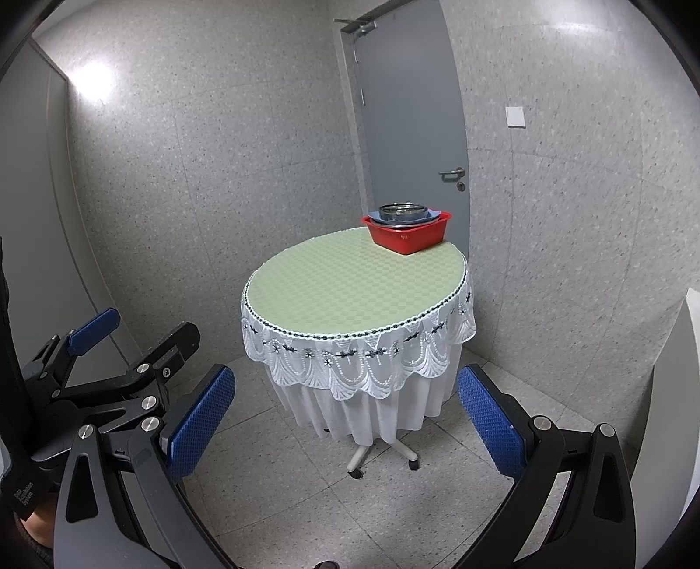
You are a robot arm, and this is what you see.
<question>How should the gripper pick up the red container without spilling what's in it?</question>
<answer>Grip it firmly by its rim or sides and lift it slowly, keeping it level so the stacked items don't slide out.</answer>
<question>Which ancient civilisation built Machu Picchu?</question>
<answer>Machu Picchu was built by the Inca in the 15th century.</answer>
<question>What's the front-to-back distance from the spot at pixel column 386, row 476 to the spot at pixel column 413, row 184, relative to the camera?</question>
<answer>541 mm</answer>
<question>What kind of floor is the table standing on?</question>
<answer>It stands on a grey tiled floor.</answer>
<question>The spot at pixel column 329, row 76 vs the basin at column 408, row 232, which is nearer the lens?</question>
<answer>the basin at column 408, row 232</answer>
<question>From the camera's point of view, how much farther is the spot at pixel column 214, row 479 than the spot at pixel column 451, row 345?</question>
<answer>481 mm</answer>
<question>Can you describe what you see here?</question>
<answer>A round table with a pale green top and a white lace-trimmed skirt stands in a small grey room with a closed door behind it. A red plastic container holding a blue item and a metal bowl sits near the table's far edge. Black gripper parts with blue pads show at the sides of the view.</answer>
